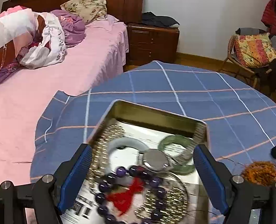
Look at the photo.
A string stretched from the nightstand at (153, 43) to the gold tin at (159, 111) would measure 1470 mm.
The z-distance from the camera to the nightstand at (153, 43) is 1529 mm.
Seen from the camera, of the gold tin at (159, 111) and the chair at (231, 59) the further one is the chair.
